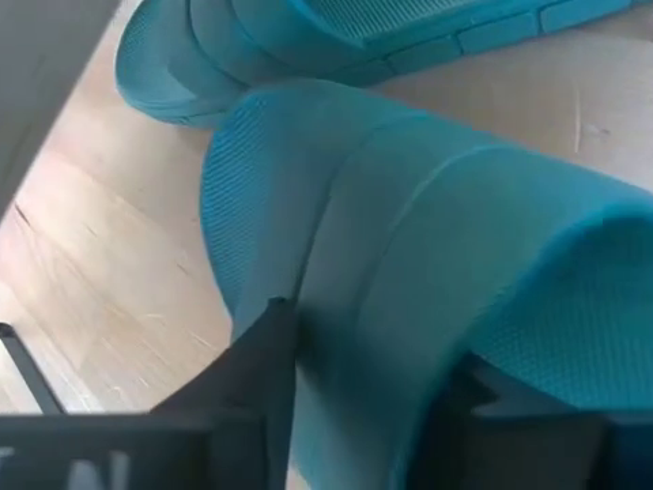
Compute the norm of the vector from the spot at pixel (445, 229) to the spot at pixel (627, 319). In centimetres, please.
5.2
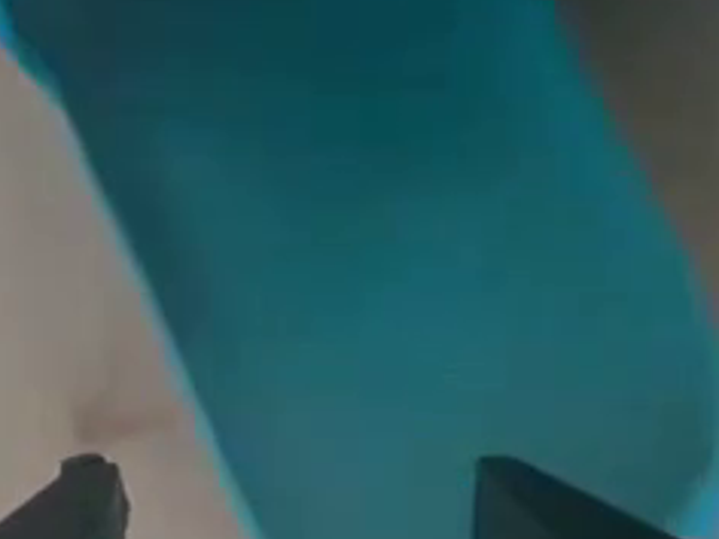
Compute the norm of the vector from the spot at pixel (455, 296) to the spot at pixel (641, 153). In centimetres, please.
4.4
